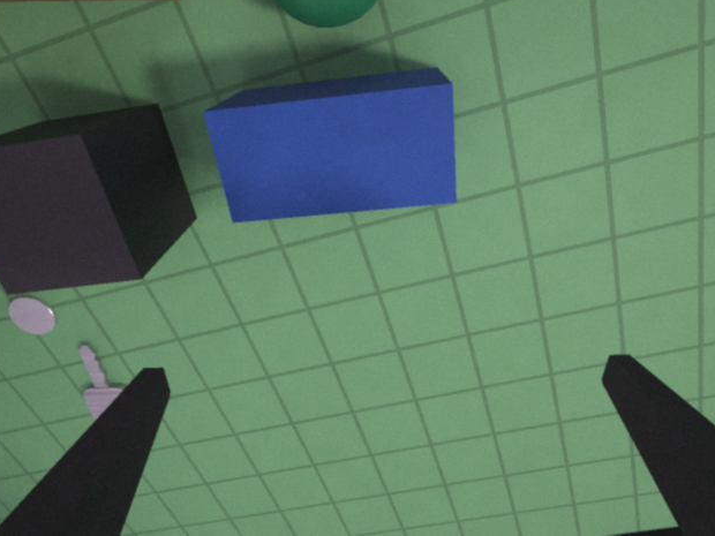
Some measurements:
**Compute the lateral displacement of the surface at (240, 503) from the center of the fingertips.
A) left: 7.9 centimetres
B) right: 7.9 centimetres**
A) left: 7.9 centimetres

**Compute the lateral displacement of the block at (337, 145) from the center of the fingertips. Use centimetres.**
left: 1.3 centimetres

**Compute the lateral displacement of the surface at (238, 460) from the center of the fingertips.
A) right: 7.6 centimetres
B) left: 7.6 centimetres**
B) left: 7.6 centimetres

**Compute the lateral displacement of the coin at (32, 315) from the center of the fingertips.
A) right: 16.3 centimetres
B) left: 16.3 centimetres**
B) left: 16.3 centimetres

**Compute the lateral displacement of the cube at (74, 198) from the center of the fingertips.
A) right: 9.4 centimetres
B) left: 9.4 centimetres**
B) left: 9.4 centimetres

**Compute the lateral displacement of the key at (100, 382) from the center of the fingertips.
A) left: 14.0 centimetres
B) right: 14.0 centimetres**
A) left: 14.0 centimetres

